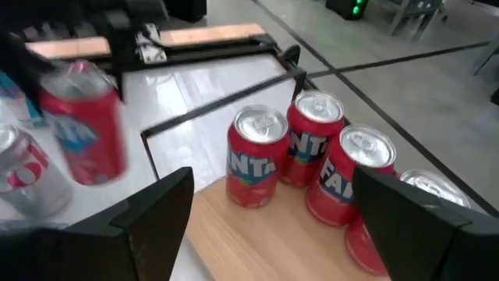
Prompt: Ranked by vertical place in the image, with rank 1 nearest the top edge, which of the silver can located at column 426, row 180 or the red Fanta can located at column 257, row 133 has the lower-numbered rank?
Response: the red Fanta can

Prompt: If the red Fanta can located at column 257, row 133 and the silver can located at column 426, row 180 traded places, would the silver can located at column 426, row 180 then be on the right or left of the red Fanta can located at column 257, row 133 in the photo?
Response: left

Prompt: If a laser dot intended for the silver can located at column 426, row 180 fell on the red Fanta can located at column 257, row 133, would the dot be off to the left or right of where it should be?
Response: left

